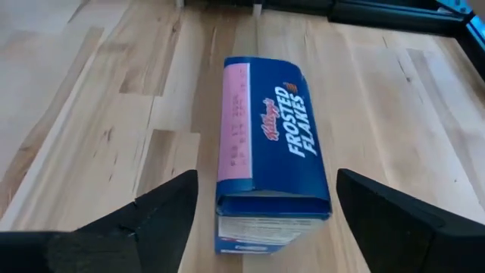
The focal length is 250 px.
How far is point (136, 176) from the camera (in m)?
0.205
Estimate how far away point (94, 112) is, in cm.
23.3
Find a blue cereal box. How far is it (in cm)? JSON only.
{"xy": [273, 205], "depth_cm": 8.3}
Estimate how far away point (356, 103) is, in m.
0.280
